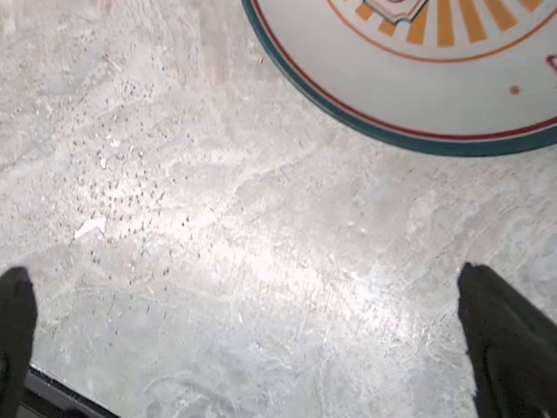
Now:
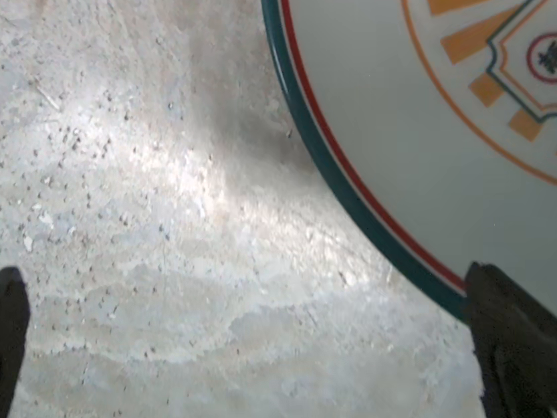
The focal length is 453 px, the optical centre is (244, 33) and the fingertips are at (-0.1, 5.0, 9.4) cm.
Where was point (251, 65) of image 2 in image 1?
[236, 23]
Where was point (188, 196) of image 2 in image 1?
[204, 111]
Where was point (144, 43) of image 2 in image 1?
[172, 21]
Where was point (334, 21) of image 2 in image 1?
out of view
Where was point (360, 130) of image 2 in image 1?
[296, 41]
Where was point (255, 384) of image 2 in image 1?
[255, 229]
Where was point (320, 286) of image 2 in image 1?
[288, 153]
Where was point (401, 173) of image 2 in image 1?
[322, 64]
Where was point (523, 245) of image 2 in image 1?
[394, 94]
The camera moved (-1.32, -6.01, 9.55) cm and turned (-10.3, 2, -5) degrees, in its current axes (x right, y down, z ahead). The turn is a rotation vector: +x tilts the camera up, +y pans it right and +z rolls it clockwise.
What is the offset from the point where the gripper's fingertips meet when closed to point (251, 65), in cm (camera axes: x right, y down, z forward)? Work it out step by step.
In image 1: (236, 23)
Lens distortion: small
Corrected for the turn = (236, 23) rotated by (10.3, -2, 5) degrees = (224, -61)
Shift in y = -61 - 65 = -126 px
Pixels from centre = -61 - 33 = -94 px
Depth = (focal length · move down - pixels from centre · move ahead) / shift = (453 · (-6.01) - (-94) · 9.55) / (-126) = (-2722.53 - (-897.7)) / (-126) = -1824.83 / (-126) = 14.5 cm
Right of the camera = (x - centre x) · depth / focal length = (251 - 244) · 14.5 / 453 = 0.2 cm
Down from the camera = (y - centre y) · depth / focal length = (65 - 33) · 14.5 / 453 = 1.0 cm
Offset = (right, down, depth) - fingertips = (0.2, 1.0, 14.5) - (-0.1, 5.0, 9.4) = (0.3, -4.0, 5.1) cm
If I closed now, would that point be between the fingertips? no
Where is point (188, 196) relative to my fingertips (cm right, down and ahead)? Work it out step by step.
In image 1: (204, 111)
Lens distortion: small
Corrected for the turn = (204, 111) rotated by (10.3, -2, 5) degrees = (186, 25)
Shift in y = 25 - 196 = -171 px
Pixels from centre = 25 - 33 = -8 px
Depth = (focal length · move down - pixels from centre · move ahead) / shift = (453 · (-6.01) - (-8) · 9.55) / (-171) = (-2722.53 - (-76.4)) / (-171) = -2646.13 / (-171) = 15.5 cm
Right of the camera ≈ -1.9 cm
Down from the camera ≈ 5.2 cm
Offset = (right, down, depth) - fingertips = (-1.9, 5.2, 15.5) - (-0.1, 5.0, 9.4) = (-1.8, 0.2, 6.1) cm
If I closed now, would that point be between the fingertips? no
